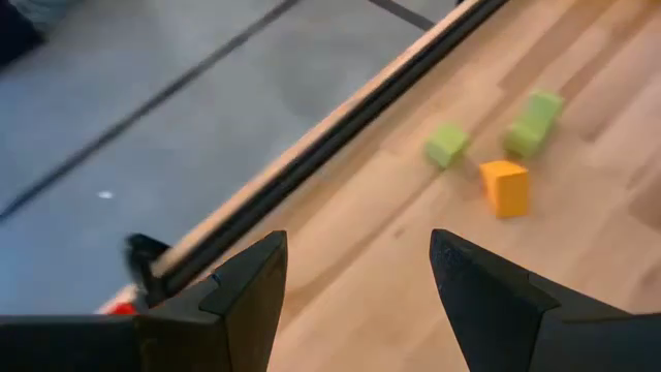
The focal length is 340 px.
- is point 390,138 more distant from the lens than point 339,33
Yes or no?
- no
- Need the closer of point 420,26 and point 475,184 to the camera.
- point 475,184
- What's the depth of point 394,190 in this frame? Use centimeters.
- approx. 33.0 cm
